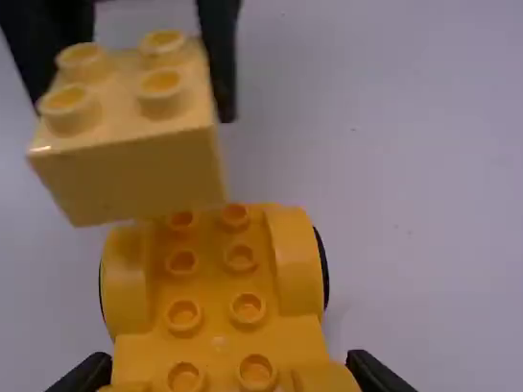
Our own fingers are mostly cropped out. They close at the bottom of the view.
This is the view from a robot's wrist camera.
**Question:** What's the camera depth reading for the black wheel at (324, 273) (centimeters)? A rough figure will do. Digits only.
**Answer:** 10

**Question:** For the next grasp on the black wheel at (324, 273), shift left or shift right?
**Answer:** right

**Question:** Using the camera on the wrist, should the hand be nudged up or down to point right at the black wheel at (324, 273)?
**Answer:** up

